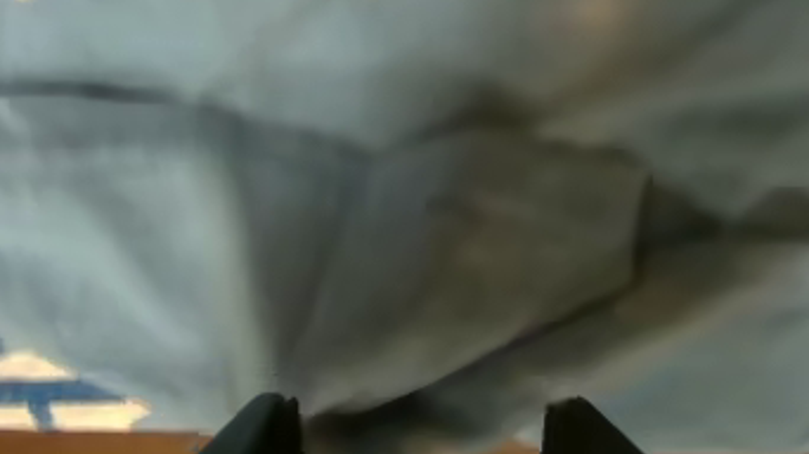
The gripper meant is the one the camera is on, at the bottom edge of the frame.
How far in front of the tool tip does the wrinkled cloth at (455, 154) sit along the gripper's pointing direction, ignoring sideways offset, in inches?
2.7 in forward.
